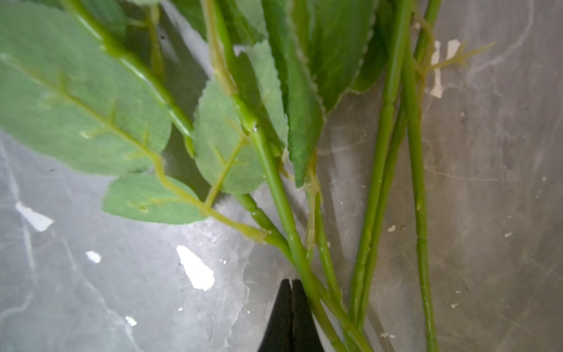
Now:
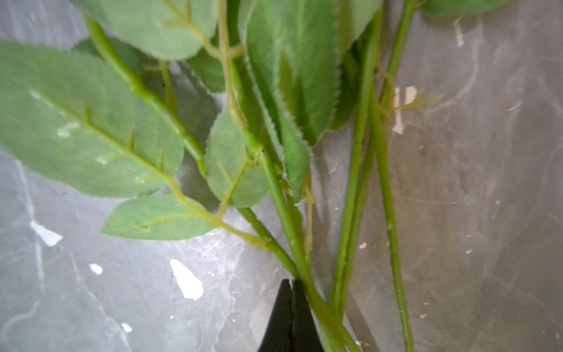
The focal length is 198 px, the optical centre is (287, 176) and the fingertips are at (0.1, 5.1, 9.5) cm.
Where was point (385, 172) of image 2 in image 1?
[417, 144]
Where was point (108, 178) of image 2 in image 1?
[96, 154]
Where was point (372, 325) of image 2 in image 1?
[399, 316]
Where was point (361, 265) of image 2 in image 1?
[388, 250]
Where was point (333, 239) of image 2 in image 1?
[359, 222]
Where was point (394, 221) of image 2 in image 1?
[425, 201]
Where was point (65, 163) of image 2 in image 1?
[52, 136]
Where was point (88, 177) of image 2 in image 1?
[77, 152]
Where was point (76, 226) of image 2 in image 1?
[67, 207]
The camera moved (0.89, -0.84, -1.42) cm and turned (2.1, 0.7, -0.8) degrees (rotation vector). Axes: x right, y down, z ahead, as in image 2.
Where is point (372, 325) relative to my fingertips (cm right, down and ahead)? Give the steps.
In image 1: (399, 316)
Lens distortion: small
Corrected for the turn = (399, 316) rotated by (-2.1, -0.7, 0.8) degrees = (397, 328)
Disparity in x = 397 − 372 = 25 px
Pixels from centre = 397 − 287 = 110 px
Depth = (focal length × move right − pixels from centre × move ahead) / disparity = (198 × 0.89 − 110 × (-1.42)) / 25 = (176.22 − (-156.2)) / 25 = 332.42 / 25 = 13.3 cm
Right of the camera ≈ 5.7 cm
Down from the camera ≈ 9.3 cm
From the fingertips = (right, down, depth) − fingertips = (5.7, 9.3, 13.3) − (0.1, 5.1, 9.5) = (5.6, 4.2, 3.8) cm
If I closed now, would that point be between the fingertips? no
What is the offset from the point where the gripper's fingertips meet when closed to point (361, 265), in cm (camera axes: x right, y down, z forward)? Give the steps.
In image 1: (388, 250)
Lens distortion: small
Corrected for the turn = (388, 250) rotated by (-2.1, -0.7, 0.8) degrees = (385, 259)
Disparity in x = 385 − 361 = 24 px
Pixels from centre = 385 − 287 = 98 px
Depth = (focal length × move right − pixels from centre × move ahead) / disparity = (198 × 0.89 − 98 × (-1.42)) / 24 = (176.22 − (-139.16)) / 24 = 315.38 / 24 = 13.1 cm
Right of the camera ≈ 4.9 cm
Down from the camera ≈ 5.5 cm
From the fingertips = (right, down, depth) − fingertips = (4.9, 5.5, 13.1) − (0.1, 5.1, 9.5) = (4.8, 0.4, 3.6) cm
If I closed now, would that point be between the fingertips? no
